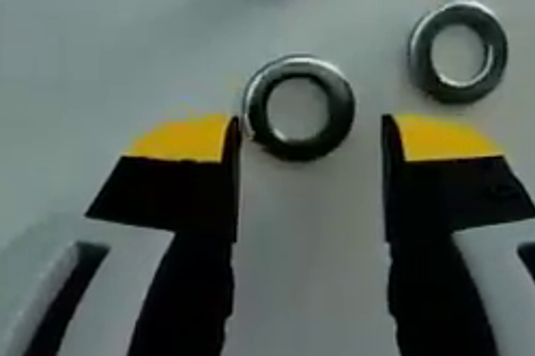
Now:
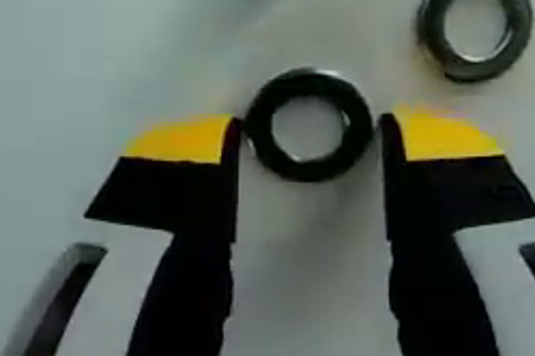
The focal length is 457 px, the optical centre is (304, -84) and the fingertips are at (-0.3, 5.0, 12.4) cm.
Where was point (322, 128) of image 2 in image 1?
[310, 113]
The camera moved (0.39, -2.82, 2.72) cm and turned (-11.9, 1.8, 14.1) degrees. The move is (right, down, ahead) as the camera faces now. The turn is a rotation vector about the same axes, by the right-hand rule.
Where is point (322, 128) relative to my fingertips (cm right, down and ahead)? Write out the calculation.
Same point in image 1: (310, 113)
Lens distortion: large, but it mostly cancels out here
Corrected for the turn = (310, 113) rotated by (11.9, -1.8, -14.1) degrees = (329, 4)
Shift in y = 4 - 128 = -124 px
Pixels from centre = 4 - (-84) = 88 px
Depth = (focal length * move down - pixels from centre * move ahead) / shift = (457 * (-2.82) - 88 * 2.72) / (-124) = (-1288.74 - 239.36) / (-124) = -1528.1 / (-124) = 12.3 cm
Right of the camera: about 0.5 cm
Down from the camera: about 6.2 cm
Offset = (right, down, depth) - fingertips = (0.5, 6.2, 12.3) - (-0.3, 5.0, 12.4) = (0.8, 1.2, -0.1) cm
Between the fingers? maybe
